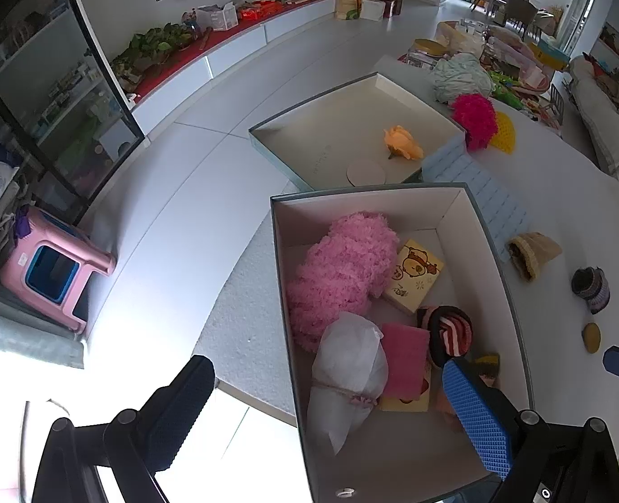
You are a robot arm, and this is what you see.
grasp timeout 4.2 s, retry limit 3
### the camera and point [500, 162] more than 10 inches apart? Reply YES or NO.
YES

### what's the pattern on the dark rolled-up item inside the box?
It has pink and dark stripes.

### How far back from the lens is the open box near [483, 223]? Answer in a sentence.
Seen from the camera, the open box near [483, 223] lies at a depth of 9.3 inches.

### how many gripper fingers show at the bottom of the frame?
There are two gripper fingers.

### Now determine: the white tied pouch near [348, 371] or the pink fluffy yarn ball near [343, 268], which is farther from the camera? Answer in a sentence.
Between the white tied pouch near [348, 371] and the pink fluffy yarn ball near [343, 268], the object deeper in the scene is the pink fluffy yarn ball.

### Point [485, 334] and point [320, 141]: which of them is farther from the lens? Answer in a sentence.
Between point [485, 334] and point [320, 141], the greater distance from the camera belongs to point [320, 141].

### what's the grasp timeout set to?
4.2 s

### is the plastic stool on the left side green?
No, it's pink.

